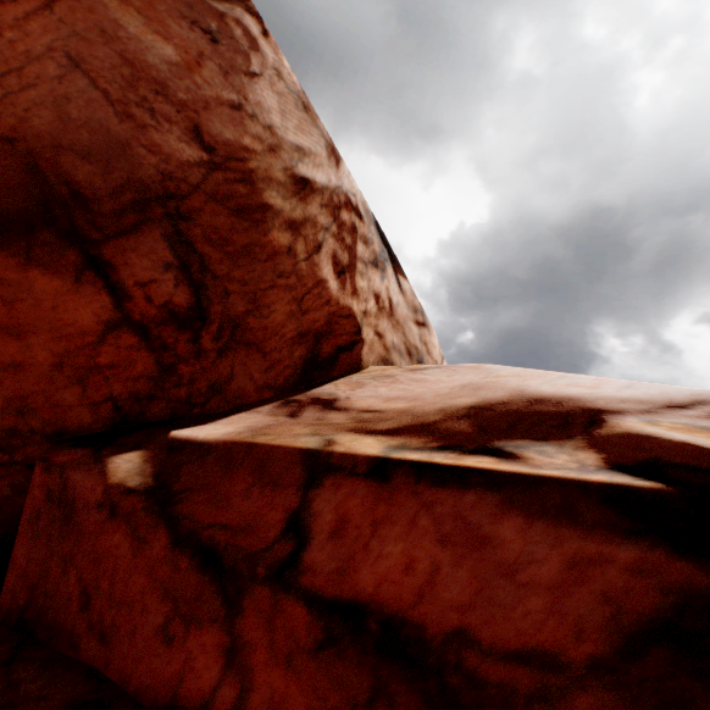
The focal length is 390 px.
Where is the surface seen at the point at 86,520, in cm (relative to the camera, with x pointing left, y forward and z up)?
(282, 404, -174)

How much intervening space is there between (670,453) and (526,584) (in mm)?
1427

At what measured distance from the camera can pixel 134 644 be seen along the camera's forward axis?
10.7 ft

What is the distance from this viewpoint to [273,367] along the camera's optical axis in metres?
6.49

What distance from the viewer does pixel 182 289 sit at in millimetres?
5557

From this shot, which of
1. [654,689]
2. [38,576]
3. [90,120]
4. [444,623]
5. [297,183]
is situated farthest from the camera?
[297,183]

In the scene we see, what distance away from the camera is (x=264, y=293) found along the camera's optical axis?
6378 millimetres

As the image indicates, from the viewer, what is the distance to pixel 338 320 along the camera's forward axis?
282 inches

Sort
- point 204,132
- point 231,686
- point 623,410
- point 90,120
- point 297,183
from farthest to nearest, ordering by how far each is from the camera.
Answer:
point 297,183 → point 204,132 → point 90,120 → point 623,410 → point 231,686

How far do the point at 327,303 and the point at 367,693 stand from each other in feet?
18.4

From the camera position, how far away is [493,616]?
7.78 feet

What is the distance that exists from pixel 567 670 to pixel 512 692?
0.32 m

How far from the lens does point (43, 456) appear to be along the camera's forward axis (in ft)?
15.6

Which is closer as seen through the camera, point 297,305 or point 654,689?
point 654,689

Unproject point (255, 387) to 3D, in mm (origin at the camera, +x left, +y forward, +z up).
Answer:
(1613, 6303, -528)

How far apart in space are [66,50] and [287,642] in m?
7.23

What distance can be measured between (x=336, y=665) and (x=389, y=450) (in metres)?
1.62

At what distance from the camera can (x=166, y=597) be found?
336 centimetres

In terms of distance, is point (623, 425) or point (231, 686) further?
point (623, 425)

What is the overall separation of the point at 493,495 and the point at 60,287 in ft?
17.9

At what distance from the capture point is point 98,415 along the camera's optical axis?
5.62 m

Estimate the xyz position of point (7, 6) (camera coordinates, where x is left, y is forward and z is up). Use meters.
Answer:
(4.49, 5.12, 4.50)

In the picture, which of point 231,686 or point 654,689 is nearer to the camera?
point 654,689
